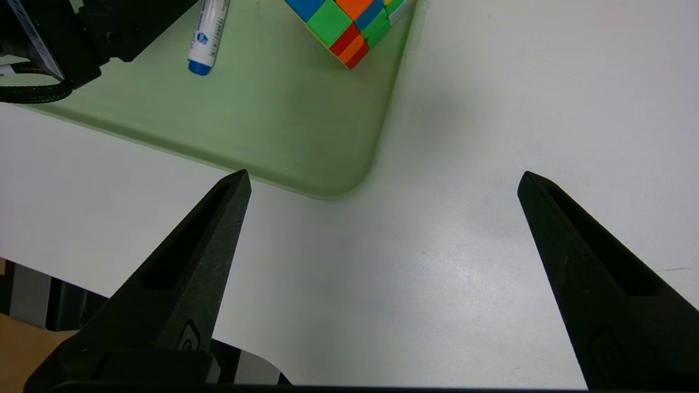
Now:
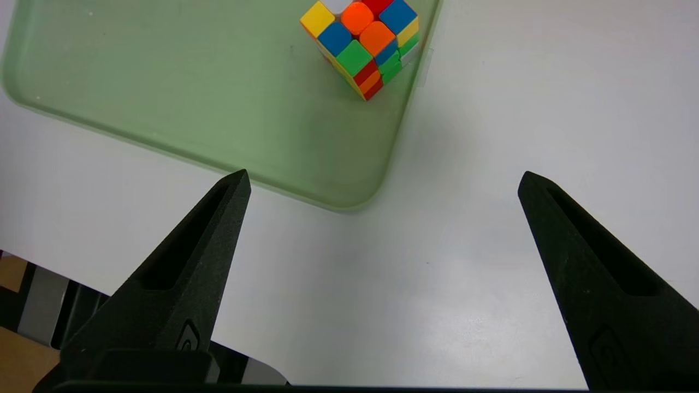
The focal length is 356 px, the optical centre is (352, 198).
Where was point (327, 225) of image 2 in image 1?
[312, 213]
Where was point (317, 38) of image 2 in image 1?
[284, 0]
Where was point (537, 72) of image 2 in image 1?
[552, 29]
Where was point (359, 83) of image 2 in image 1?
[338, 53]
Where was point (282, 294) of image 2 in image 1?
[269, 286]
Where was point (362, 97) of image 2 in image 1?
[345, 66]
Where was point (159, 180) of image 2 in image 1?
[124, 167]
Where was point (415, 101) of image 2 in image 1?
[408, 68]
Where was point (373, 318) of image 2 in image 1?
[367, 309]
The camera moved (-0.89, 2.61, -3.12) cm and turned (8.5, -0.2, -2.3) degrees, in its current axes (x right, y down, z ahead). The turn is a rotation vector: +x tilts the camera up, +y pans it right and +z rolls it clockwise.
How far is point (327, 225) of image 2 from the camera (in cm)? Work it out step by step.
In image 1: (312, 213)
Lens distortion: small
With the camera's turn undone = (312, 213) rotated by (-8.5, 0.2, 2.3) degrees = (311, 265)
Shift in y = 265 - 225 = 40 px
Pixels from centre = 265 - 198 = 67 px
Depth = (focal length * move down - pixels from centre * move ahead) / shift = (356 * 2.61 - 67 * (-3.12)) / 40 = (929.16 - (-209.04)) / 40 = 1138.2 / 40 = 28.5 cm
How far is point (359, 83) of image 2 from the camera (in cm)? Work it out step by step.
In image 1: (338, 53)
Lens distortion: small
With the camera's turn undone = (338, 53) rotated by (-8.5, 0.2, 2.3) degrees = (344, 111)
Shift in y = 111 - 83 = 28 px
Pixels from centre = 111 - 198 = -87 px
Depth = (focal length * move down - pixels from centre * move ahead) / shift = (356 * 2.61 - (-87) * (-3.12)) / 28 = (929.16 - 271.44) / 28 = 657.72 / 28 = 23.5 cm
